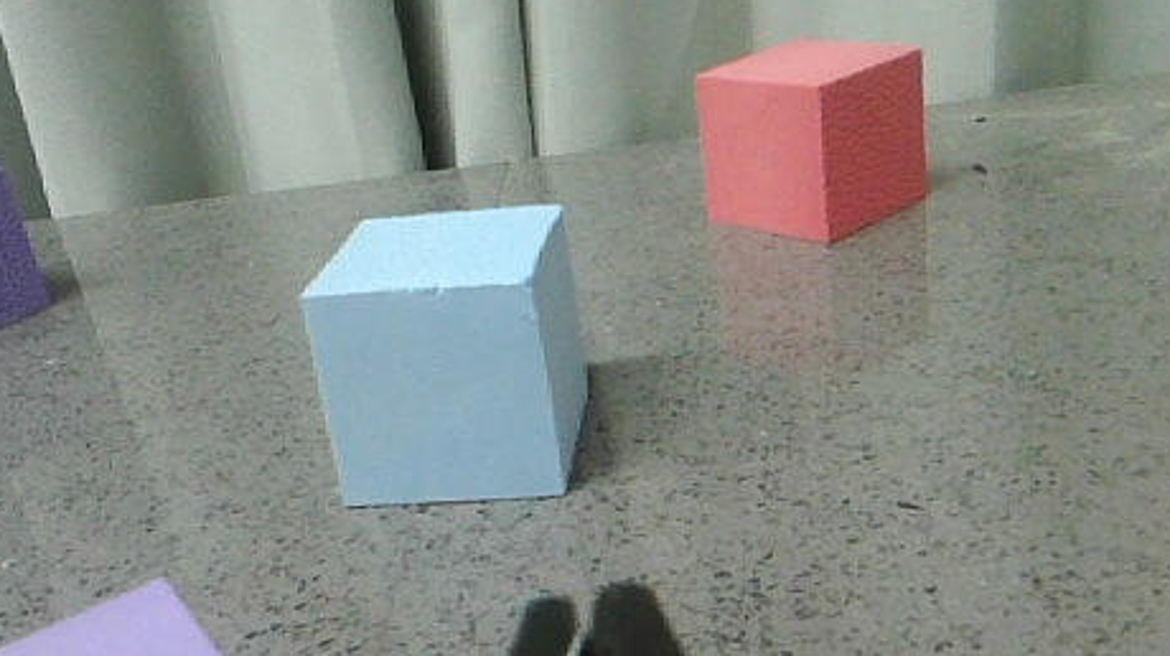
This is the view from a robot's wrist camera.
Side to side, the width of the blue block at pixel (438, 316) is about 7 centimeters.
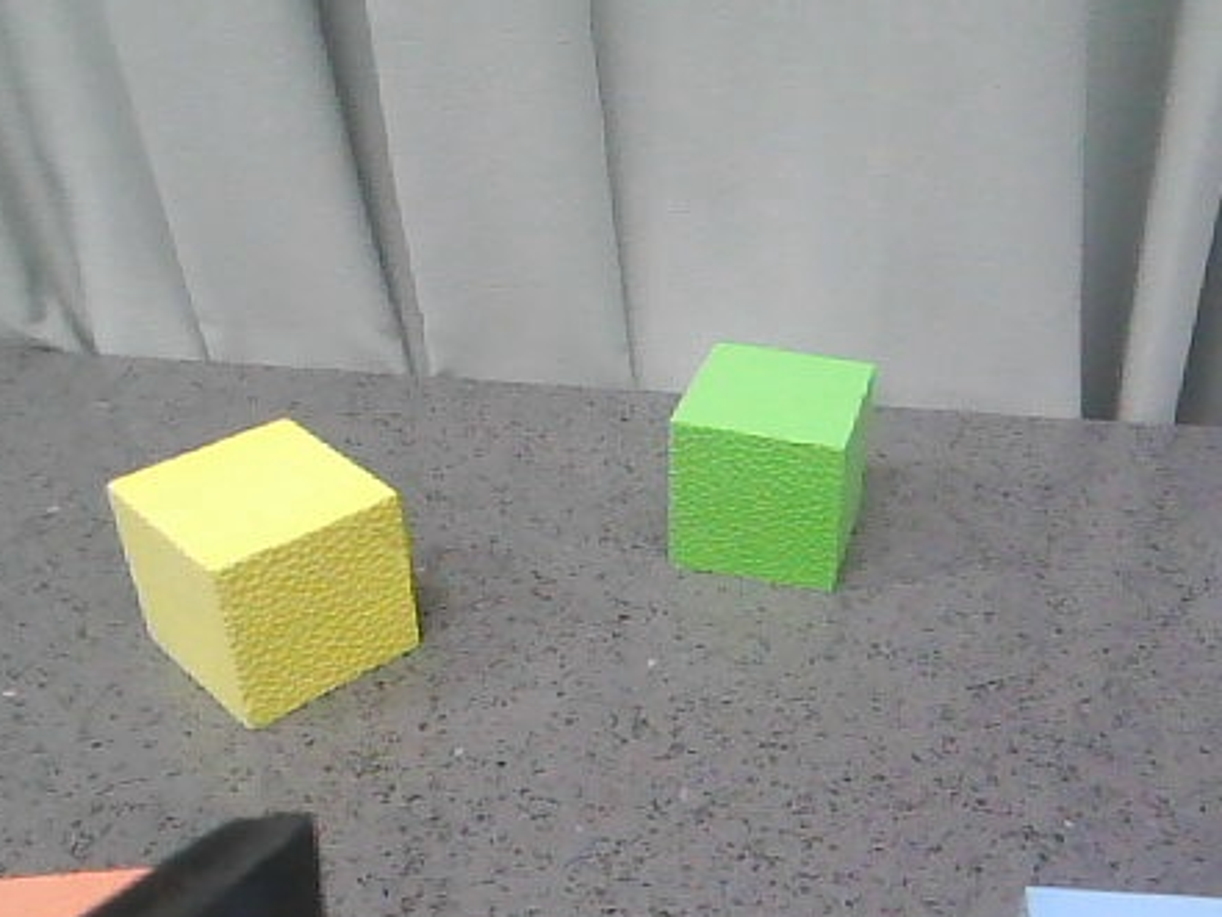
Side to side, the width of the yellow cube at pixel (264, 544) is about 9 centimeters.
